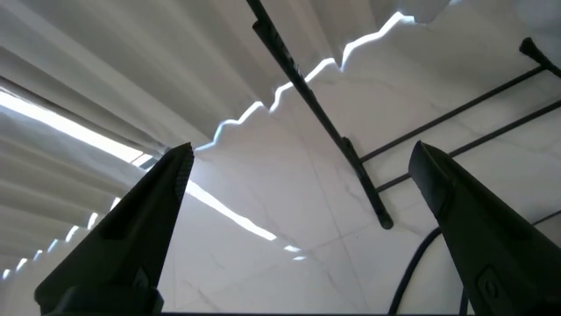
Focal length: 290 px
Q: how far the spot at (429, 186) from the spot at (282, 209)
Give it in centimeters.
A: Straight line: 104.0 cm.
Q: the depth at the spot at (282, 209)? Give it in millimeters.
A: 1207 mm or so.
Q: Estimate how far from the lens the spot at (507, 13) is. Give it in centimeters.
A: Close to 111.1 cm.
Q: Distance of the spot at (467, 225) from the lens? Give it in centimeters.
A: I'd estimate 15.0 cm.
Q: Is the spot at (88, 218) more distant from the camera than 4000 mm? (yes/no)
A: No
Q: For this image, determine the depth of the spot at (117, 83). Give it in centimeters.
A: The spot at (117, 83) sits about 122.3 cm away.
